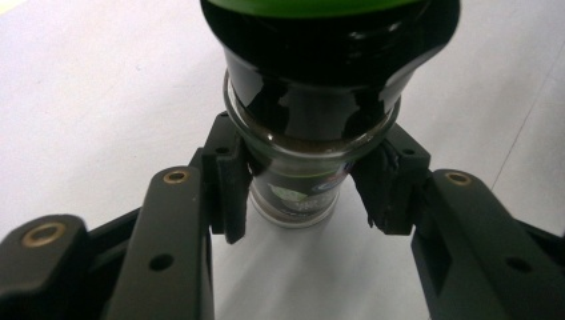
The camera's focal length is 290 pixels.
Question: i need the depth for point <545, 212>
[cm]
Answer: 13.5 centimeters

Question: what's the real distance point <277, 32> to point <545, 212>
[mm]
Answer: 164 millimeters

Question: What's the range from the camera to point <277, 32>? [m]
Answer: 0.037 meters

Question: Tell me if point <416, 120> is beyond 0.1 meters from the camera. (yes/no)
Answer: yes

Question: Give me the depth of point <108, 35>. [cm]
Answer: 17.9 centimeters

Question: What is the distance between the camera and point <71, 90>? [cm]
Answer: 16.1 centimeters

